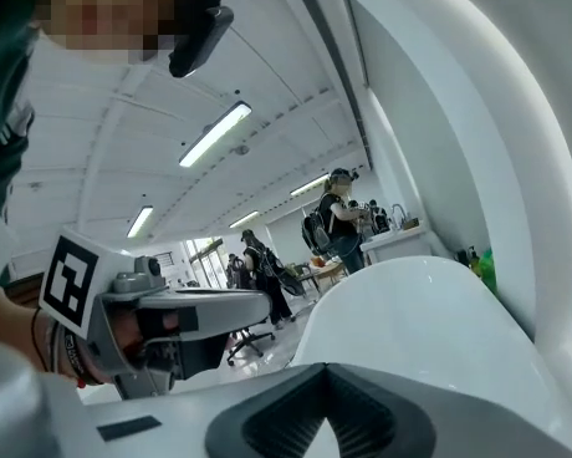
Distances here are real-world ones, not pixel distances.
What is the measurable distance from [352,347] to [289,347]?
51.30 inches

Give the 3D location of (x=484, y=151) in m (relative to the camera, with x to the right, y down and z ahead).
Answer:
(0.445, -0.218, 0.293)

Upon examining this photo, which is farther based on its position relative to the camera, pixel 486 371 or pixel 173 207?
pixel 173 207

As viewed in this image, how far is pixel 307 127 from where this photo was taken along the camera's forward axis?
3.03 metres

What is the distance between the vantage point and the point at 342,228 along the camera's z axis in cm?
160.8

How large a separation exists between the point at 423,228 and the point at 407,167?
997 millimetres

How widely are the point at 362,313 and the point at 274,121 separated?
9.178 ft

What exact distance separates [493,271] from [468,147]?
47.5 centimetres

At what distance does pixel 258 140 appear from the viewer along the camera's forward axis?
112.49 inches

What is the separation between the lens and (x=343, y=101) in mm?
2333

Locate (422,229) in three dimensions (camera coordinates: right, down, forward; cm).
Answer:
(90.9, -3.1, 107.3)

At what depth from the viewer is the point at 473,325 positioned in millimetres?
362

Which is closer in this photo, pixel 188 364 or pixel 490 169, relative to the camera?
pixel 188 364

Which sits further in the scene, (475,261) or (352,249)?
(352,249)

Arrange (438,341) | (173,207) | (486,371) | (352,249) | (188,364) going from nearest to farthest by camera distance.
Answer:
(188,364) → (486,371) → (438,341) → (352,249) → (173,207)

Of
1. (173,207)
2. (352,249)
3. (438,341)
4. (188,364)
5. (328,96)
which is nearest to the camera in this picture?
(188,364)

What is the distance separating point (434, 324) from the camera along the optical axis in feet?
1.86

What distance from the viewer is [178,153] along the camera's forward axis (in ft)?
8.55

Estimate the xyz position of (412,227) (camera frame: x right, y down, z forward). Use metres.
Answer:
(0.862, -0.044, 1.127)

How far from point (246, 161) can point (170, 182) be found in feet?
4.35

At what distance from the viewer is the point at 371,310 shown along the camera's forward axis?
77.8 centimetres

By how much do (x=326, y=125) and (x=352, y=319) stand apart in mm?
3202

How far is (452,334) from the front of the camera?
0.47 metres
